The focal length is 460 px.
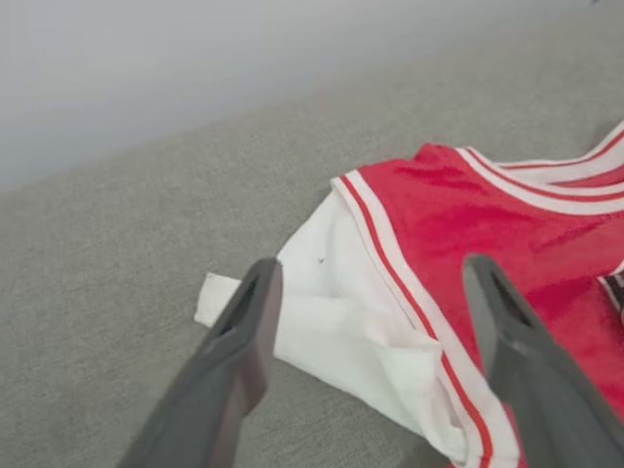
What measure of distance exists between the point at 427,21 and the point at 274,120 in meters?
0.222

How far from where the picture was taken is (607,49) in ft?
1.268

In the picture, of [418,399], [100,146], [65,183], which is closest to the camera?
[418,399]

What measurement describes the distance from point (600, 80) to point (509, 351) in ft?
1.281

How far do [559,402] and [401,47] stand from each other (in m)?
0.464

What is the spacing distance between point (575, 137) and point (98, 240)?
1.113 ft

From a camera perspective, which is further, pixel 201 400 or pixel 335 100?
pixel 335 100

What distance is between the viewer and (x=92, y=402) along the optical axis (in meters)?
0.245

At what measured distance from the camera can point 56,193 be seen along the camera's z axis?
32.6cm

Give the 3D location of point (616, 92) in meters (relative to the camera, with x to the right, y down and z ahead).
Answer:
(0.260, -0.121, 0.350)

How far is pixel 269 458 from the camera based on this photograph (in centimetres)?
22.2

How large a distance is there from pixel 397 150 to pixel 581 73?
19.8 centimetres

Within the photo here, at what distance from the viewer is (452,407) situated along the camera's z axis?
0.201 meters

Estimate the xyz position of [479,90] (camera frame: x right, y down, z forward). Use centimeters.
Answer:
(13.9, -12.0, 35.8)

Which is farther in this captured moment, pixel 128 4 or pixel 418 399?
pixel 128 4

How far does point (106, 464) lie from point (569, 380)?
226 millimetres

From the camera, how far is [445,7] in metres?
0.444

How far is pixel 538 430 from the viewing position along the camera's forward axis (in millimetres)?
67

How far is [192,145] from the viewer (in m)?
0.344

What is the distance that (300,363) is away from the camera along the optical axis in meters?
0.234

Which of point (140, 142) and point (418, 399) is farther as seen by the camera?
point (140, 142)

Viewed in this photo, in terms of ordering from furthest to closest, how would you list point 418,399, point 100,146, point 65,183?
point 100,146 → point 65,183 → point 418,399

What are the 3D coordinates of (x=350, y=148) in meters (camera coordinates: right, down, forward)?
(0.028, -0.062, 0.330)
